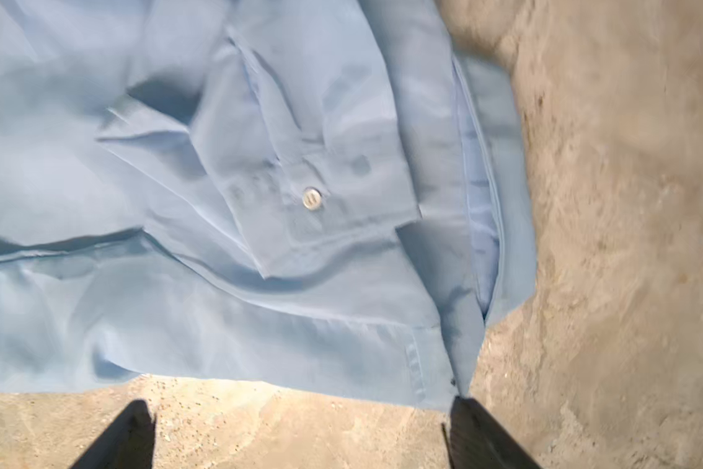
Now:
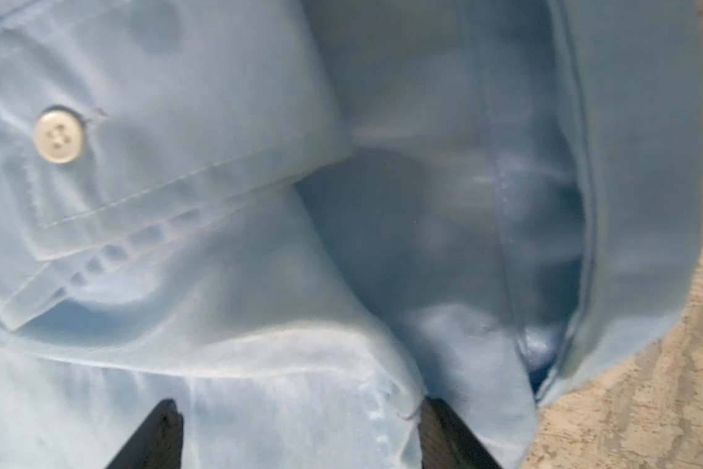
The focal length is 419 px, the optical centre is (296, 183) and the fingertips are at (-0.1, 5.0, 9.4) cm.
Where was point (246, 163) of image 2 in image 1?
[383, 217]
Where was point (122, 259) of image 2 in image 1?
[317, 251]
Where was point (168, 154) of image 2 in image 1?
[353, 210]
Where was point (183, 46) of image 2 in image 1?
[369, 175]
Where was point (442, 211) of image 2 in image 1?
[449, 245]
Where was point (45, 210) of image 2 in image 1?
[300, 226]
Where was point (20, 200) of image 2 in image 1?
[290, 221]
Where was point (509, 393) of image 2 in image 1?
[474, 320]
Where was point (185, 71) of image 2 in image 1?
[367, 183]
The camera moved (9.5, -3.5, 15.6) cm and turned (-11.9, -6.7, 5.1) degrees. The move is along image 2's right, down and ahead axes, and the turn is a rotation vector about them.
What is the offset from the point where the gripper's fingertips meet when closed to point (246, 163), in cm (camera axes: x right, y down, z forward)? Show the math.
Same point in image 1: (383, 217)
Lens distortion: small
Corrected for the turn = (383, 217) rotated by (11.9, 6.7, -5.1) degrees = (435, 119)
Parallax in x = 435 − 246 = 189 px
Pixels from centre = 435 − 296 = 139 px
Depth = (focal length × move right − pixels from centre × move ahead) ÷ parallax = (419 × 9.5 − 139 × 15.6) ÷ 189 = (3980.5 − 2168.4) ÷ 189 = 1812.1 ÷ 189 = 9.6 cm
Right of the camera = (x − centre x) × depth ÷ focal length = (246 − 296) × 9.6 ÷ 419 = -1.1 cm
Down from the camera = (y − centre y) × depth ÷ focal length = (163 − 183) × 9.6 ÷ 419 = -0.5 cm
Offset = (right, down, depth) − fingertips = (-1.1, -0.5, 9.6) − (-0.1, 5.0, 9.4) = (-1.0, -5.5, 0.2) cm
Would the fingertips close on that exact spot? no
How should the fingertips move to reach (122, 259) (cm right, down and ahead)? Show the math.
Same point in image 1: (317, 251)
Lens distortion: small
Corrected for the turn = (317, 251) rotated by (11.9, 6.7, -5.1) degrees = (368, 159)
Parallax in x = 368 − 122 = 246 px
Pixels from centre = 368 − 296 = 72 px
Depth = (focal length × move right − pixels from centre × move ahead) ÷ parallax = (419 × 9.5 − 72 × 15.6) ÷ 246 = (3980.5 − 1123.2) ÷ 246 = 2857.3 ÷ 246 = 11.6 cm
Right of the camera = (x − centre x) × depth ÷ focal length = (122 − 296) × 11.6 ÷ 419 = -4.8 cm
Down from the camera = (y − centre y) × depth ÷ focal length = (259 − 183) × 11.6 ÷ 419 = 2.1 cm
Offset = (right, down, depth) − fingertips = (-4.8, 2.1, 11.6) − (-0.1, 5.0, 9.4) = (-4.7, -2.9, 2.2) cm
Would the fingertips close on that exact spot? no
